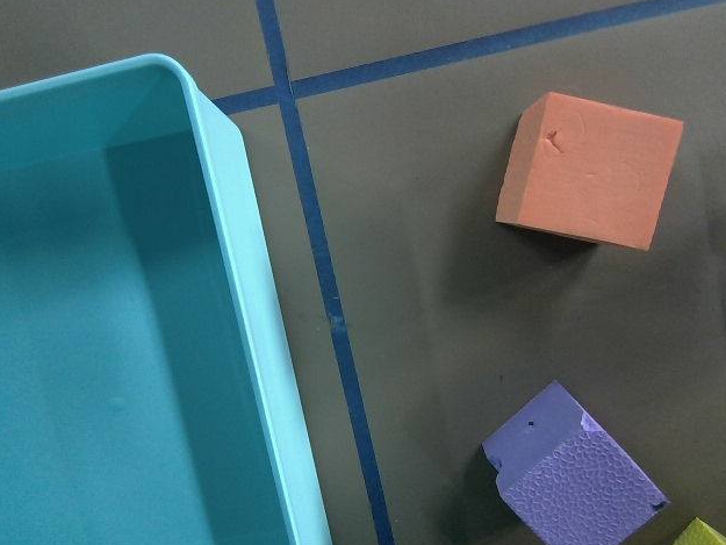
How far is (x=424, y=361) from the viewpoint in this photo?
0.320 metres

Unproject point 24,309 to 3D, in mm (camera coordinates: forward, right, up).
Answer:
(324, -203, -22)

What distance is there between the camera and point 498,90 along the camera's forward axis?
0.977ft

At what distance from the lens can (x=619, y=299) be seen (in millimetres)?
310

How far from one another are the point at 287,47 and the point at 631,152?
18.6 cm

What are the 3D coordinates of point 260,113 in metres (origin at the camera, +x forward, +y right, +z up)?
(0.305, -0.057, 0.090)

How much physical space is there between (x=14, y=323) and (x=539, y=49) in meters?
0.343

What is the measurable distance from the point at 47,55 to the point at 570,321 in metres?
0.336

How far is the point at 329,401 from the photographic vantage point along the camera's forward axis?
32.5cm

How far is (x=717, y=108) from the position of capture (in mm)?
294

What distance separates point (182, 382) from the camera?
0.326 m

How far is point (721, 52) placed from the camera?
29.0cm

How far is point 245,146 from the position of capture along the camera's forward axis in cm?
30.8

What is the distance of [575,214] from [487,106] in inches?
3.46

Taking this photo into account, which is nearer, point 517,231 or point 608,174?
point 608,174

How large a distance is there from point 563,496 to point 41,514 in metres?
0.316

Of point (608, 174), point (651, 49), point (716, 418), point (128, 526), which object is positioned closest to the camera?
point (608, 174)

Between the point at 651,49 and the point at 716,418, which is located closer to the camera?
the point at 651,49

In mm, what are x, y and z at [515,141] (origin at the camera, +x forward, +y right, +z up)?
(295, 83, 72)

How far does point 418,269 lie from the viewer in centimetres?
31.3

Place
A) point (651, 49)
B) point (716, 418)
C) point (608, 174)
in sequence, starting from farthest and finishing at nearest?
point (716, 418)
point (651, 49)
point (608, 174)

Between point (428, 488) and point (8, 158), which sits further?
point (428, 488)

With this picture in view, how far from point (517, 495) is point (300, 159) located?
0.212 m
